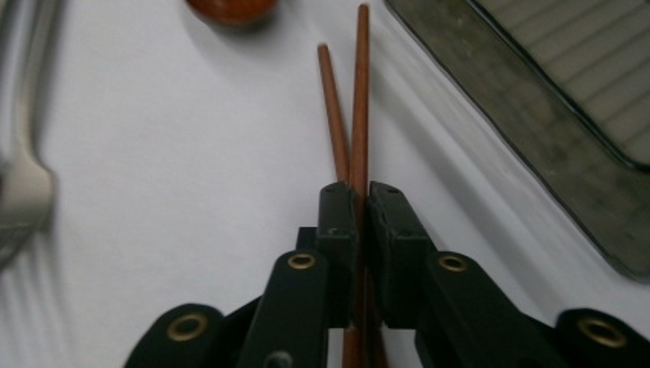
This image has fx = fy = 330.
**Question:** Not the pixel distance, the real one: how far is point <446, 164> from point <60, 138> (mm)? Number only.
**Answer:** 144

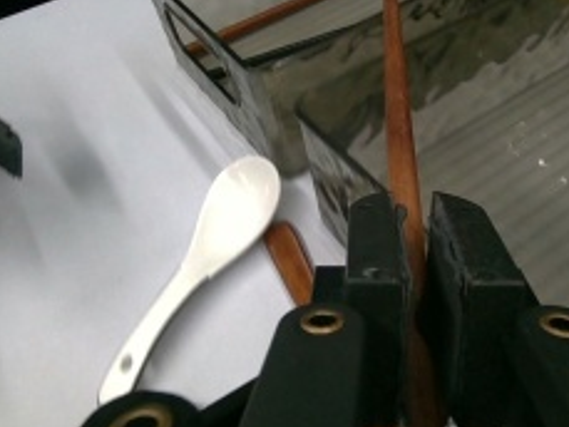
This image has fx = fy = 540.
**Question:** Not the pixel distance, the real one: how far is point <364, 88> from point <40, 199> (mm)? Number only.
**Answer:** 200

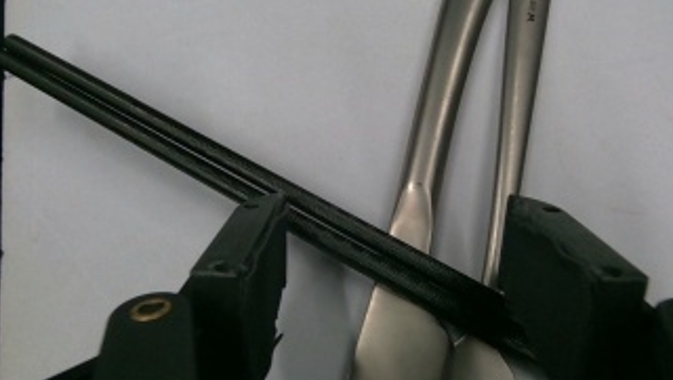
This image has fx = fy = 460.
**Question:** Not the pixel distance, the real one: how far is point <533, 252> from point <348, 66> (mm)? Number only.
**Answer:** 78

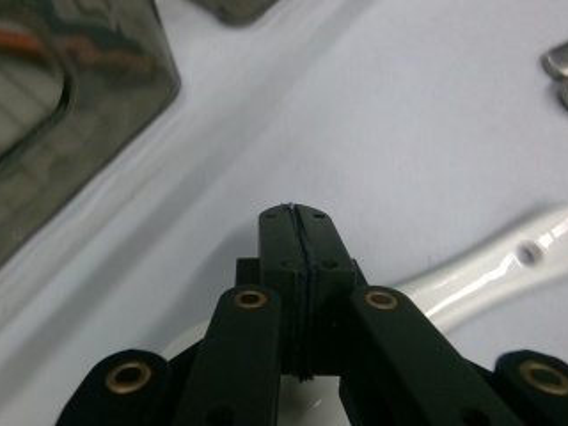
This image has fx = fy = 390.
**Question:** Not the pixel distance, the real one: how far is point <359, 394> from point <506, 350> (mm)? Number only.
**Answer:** 65

